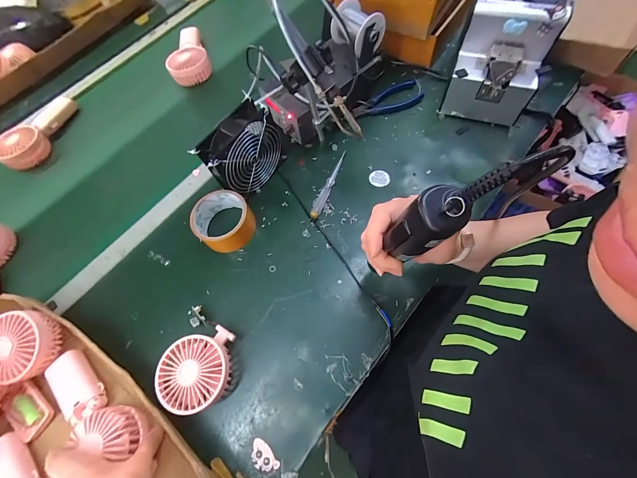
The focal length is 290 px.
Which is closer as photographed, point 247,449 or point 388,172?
point 247,449

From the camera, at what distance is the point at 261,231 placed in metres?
0.474

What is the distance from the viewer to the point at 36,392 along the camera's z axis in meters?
0.383

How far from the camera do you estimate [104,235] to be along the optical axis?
58.3cm

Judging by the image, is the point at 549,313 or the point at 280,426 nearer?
the point at 549,313

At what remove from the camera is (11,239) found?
0.502 meters

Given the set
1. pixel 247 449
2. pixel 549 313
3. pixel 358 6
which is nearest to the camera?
pixel 549 313

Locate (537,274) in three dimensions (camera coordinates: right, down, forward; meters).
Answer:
(0.195, 0.031, 0.257)

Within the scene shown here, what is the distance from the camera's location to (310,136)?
1.726 feet

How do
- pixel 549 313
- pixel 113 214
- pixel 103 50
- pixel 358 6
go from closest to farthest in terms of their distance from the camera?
pixel 549 313 < pixel 358 6 < pixel 113 214 < pixel 103 50

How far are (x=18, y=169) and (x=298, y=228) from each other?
573mm

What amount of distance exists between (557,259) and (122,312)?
545 millimetres

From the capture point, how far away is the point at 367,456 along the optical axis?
42.9cm

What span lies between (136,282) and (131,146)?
0.940 ft

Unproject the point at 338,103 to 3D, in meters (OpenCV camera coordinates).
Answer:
(0.027, -0.181, 0.386)

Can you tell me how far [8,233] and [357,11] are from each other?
2.281ft

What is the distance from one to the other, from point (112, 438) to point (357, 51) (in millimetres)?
630

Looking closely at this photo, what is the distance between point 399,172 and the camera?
0.493 m

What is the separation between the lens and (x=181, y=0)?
2.435 feet

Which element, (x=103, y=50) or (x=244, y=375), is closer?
(x=244, y=375)

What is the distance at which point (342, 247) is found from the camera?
1.483 ft

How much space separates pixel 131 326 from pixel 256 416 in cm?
23.0

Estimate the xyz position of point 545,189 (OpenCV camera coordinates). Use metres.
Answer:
(0.593, -0.129, 0.755)
